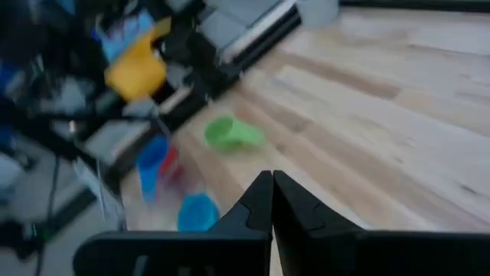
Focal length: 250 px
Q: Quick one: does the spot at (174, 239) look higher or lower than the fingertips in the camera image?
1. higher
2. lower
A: 2
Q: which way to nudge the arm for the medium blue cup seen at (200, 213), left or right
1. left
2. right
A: 1
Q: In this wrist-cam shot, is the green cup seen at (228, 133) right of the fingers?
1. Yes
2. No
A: 2
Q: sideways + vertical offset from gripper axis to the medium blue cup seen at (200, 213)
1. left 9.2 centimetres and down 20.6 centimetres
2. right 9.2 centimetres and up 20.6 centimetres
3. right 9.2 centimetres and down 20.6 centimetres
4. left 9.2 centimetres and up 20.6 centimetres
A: 1
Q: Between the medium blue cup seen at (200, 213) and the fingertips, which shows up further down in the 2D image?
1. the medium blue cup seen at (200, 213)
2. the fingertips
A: 1
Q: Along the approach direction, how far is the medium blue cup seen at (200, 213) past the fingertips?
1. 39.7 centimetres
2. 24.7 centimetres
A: 2
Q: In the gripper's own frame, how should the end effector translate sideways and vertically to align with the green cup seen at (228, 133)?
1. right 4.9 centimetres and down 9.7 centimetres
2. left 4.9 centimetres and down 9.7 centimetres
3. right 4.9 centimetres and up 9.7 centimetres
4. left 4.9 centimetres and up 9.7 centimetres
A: 2
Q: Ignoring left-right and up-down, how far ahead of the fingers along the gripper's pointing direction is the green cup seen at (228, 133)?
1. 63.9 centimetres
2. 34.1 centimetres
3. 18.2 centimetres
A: 2
